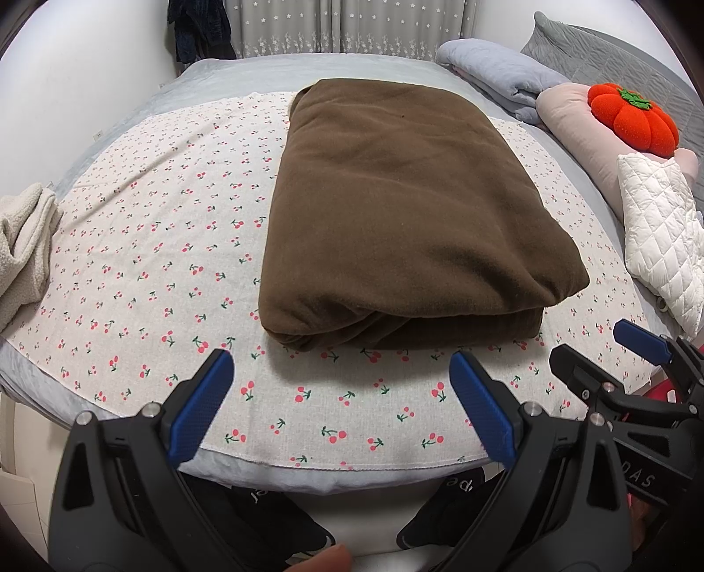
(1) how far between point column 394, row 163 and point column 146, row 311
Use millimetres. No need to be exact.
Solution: 296mm or so.
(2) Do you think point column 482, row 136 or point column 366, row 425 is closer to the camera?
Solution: point column 366, row 425
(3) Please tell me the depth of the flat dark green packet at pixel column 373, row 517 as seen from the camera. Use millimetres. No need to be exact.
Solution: I can't see the flat dark green packet here.
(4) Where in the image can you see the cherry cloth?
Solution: column 145, row 247
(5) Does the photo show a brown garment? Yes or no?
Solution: yes
